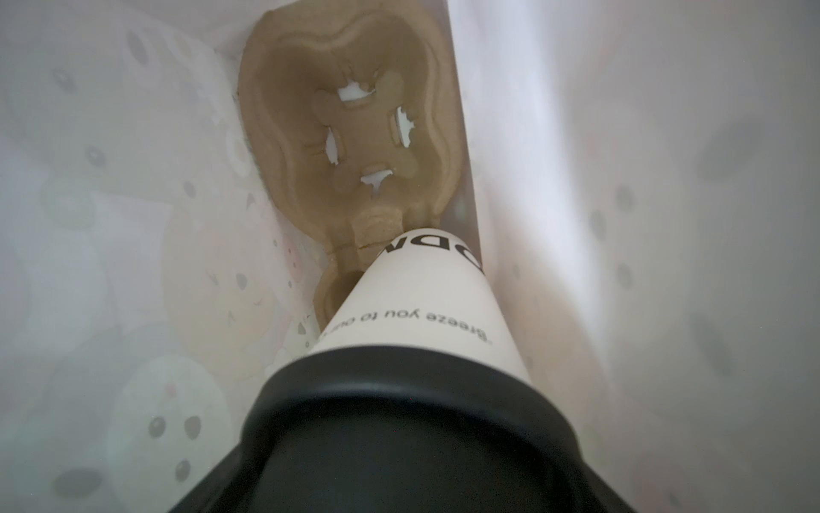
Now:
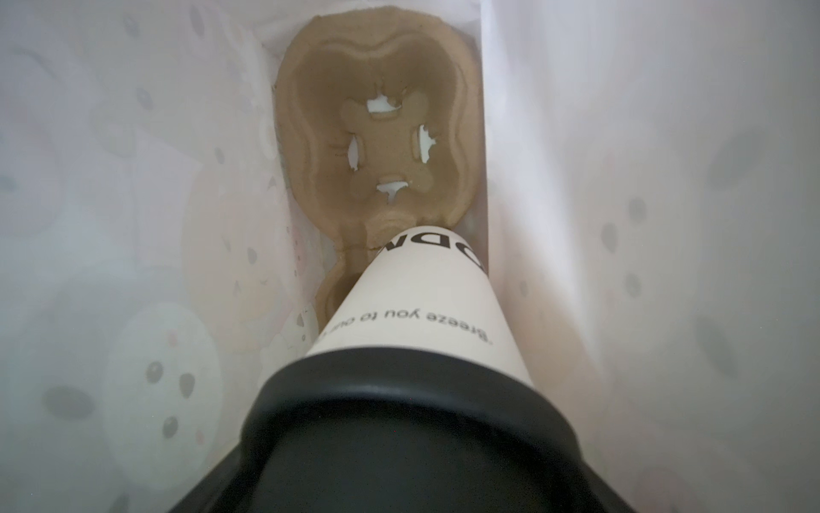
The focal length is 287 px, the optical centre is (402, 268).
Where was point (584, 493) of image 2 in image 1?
on the gripper
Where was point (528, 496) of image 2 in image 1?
on the gripper
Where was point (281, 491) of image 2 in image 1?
on the gripper
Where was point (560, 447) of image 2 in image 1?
on the gripper
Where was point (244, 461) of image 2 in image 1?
on the gripper
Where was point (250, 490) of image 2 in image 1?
on the gripper
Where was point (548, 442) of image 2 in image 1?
on the gripper
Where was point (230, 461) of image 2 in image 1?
on the gripper
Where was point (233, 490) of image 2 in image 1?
on the gripper
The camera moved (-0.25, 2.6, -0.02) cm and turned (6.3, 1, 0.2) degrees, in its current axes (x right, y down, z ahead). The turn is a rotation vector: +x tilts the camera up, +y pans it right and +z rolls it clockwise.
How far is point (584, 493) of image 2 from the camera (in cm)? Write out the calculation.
Match in image 1: it moves with the camera, so can't triangulate
Estimated depth ≈ 6.3 cm
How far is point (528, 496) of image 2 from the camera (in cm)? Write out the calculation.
Match in image 1: it moves with the camera, so can't triangulate
Estimated depth ≈ 5.4 cm
